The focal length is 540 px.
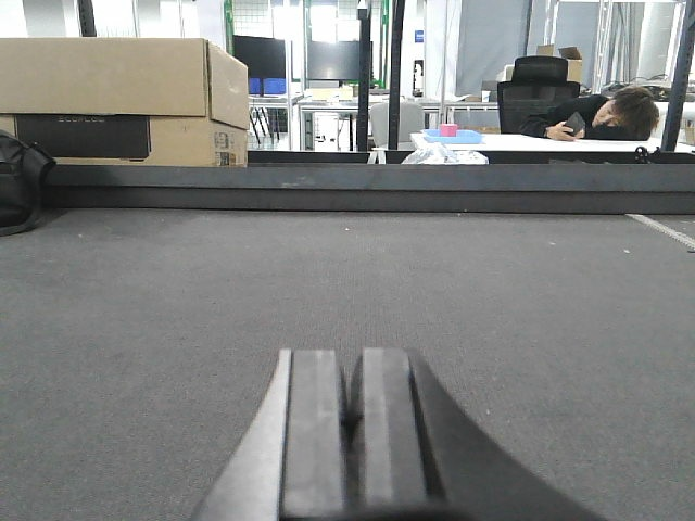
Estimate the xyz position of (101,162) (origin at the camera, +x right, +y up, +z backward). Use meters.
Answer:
(-0.432, 0.142, -0.956)

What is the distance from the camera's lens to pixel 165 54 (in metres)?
0.909

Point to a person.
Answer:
(592, 114)

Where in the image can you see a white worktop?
(565, 142)

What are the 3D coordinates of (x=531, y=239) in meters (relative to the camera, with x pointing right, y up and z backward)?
(0.266, 0.005, -0.776)

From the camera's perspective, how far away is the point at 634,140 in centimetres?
223.4

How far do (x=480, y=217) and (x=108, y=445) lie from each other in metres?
0.681

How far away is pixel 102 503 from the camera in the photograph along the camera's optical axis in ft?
0.971

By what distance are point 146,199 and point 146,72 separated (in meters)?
0.215

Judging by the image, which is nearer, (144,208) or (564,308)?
(564,308)

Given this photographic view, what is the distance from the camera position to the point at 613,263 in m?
0.684

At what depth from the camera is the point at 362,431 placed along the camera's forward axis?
0.279 feet

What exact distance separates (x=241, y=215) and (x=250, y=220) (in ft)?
0.149

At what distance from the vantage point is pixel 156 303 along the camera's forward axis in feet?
1.842

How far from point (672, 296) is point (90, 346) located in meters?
0.584

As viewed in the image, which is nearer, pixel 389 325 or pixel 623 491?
pixel 623 491

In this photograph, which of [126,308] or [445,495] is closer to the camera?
[445,495]

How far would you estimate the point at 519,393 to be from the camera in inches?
15.87

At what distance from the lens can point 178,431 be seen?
0.356 m
